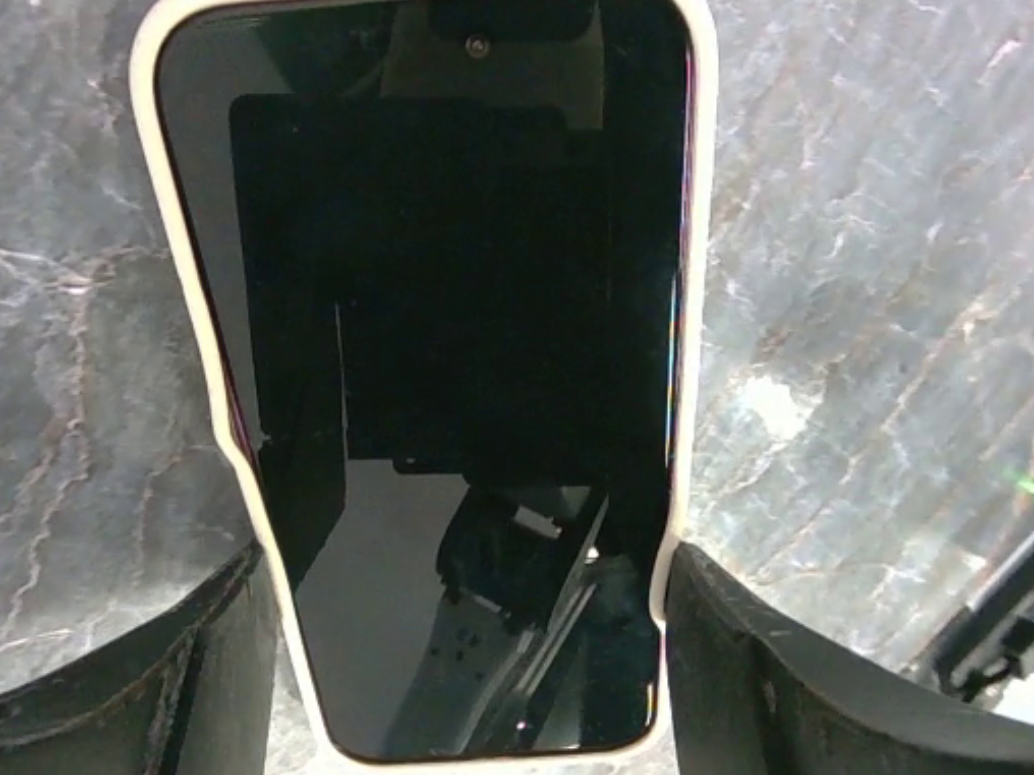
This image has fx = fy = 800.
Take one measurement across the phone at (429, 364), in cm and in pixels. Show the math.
True size ≈ 7.5 cm
Endpoints: (204, 364), (697, 364)
Apparent size = 697 − 204 = 493 px
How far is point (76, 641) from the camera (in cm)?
14.0
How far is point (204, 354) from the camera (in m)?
0.119
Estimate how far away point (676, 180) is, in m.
0.110
